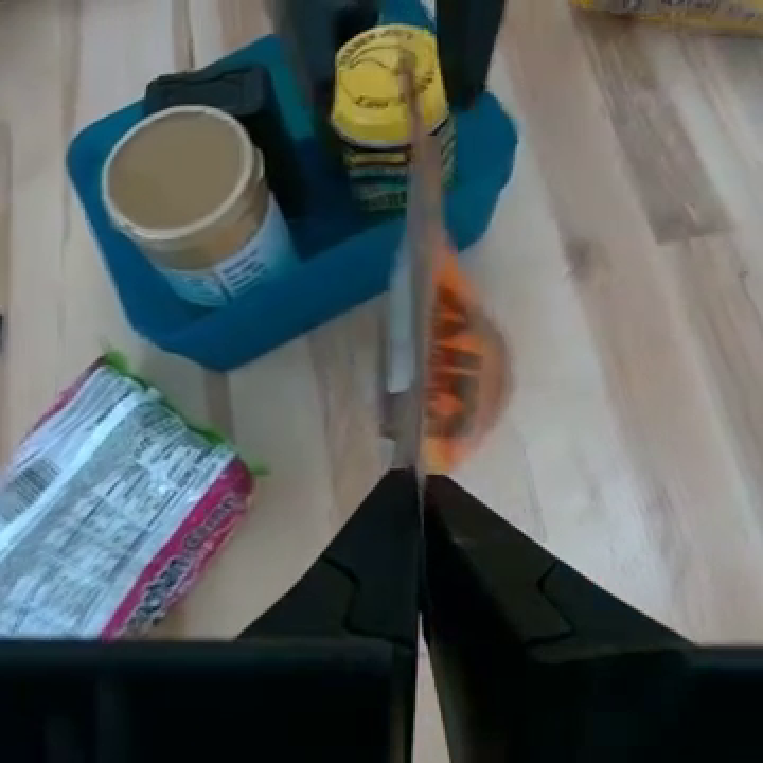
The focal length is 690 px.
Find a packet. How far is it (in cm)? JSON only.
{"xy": [94, 530], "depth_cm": 28.4}
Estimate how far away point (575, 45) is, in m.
0.38
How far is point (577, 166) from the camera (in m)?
0.36
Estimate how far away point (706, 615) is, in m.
0.28
